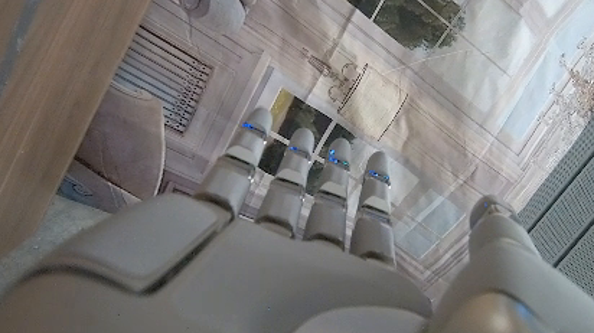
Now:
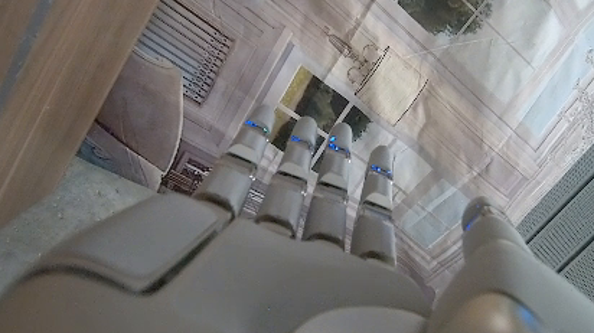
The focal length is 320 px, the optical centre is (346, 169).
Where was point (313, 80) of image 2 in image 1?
[295, 101]
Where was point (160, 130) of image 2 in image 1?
[142, 162]
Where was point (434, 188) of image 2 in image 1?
[423, 198]
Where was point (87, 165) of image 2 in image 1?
[68, 202]
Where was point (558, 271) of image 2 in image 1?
[555, 268]
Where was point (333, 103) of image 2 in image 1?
[316, 122]
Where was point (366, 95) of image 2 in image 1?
[349, 112]
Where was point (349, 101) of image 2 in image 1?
[332, 119]
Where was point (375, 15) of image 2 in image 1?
[352, 34]
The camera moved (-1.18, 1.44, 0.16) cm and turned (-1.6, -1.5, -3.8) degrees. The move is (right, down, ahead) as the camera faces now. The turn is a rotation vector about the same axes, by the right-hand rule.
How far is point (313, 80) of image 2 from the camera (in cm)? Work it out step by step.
Match in image 1: (295, 101)
Lens distortion: small
Corrected for the turn = (295, 101) rotated by (1.6, 1.5, 3.8) degrees = (308, 89)
Parallax in y = 89 - 80 = 9 px, too small to triangulate
Estimated depth ≈ 64.6 cm
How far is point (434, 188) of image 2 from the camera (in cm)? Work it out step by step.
Match in image 1: (423, 198)
Lens distortion: small
Corrected for the turn = (423, 198) rotated by (1.6, 1.5, 3.8) degrees = (430, 195)
Parallax in y = 195 - 188 = 7 px, too small to triangulate
Estimated depth ≈ 75.0 cm
